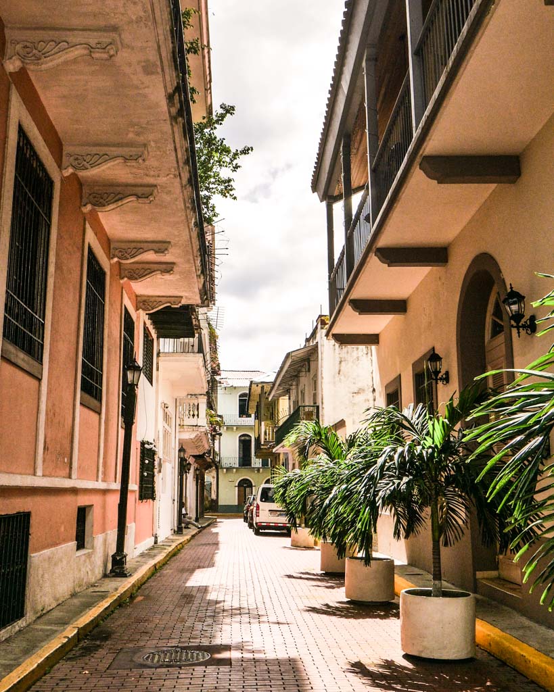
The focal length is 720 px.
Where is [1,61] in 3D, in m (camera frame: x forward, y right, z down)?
(6.54, -2.50, -2.58)

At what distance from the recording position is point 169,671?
597 centimetres

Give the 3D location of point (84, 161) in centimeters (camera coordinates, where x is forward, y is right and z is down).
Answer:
(898, -240, -230)

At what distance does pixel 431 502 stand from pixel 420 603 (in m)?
0.87

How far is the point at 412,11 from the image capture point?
8.59m

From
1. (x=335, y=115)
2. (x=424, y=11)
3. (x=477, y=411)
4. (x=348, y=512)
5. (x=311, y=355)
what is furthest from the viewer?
(x=311, y=355)

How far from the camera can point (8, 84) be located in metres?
6.74

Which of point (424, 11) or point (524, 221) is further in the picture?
point (424, 11)

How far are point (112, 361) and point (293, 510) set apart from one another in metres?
4.02

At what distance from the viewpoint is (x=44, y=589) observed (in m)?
7.93

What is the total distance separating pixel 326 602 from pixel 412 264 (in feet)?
15.9

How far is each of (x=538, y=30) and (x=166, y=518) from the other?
19525 mm

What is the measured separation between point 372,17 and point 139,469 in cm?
999

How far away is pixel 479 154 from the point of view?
7566 mm

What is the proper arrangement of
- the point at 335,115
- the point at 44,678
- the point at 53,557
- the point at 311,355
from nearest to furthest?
the point at 44,678 → the point at 53,557 → the point at 335,115 → the point at 311,355

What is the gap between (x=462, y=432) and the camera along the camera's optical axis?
21.5 ft

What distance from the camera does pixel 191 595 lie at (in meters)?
10.4

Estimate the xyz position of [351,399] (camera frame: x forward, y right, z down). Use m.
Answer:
(26.09, 2.69, 1.92)

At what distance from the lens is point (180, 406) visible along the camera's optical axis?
28031 mm

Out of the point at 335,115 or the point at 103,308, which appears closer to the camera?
the point at 103,308

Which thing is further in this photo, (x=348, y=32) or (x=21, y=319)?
(x=348, y=32)

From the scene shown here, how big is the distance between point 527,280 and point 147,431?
37.8 ft

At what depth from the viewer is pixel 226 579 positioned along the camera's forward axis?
1240 centimetres
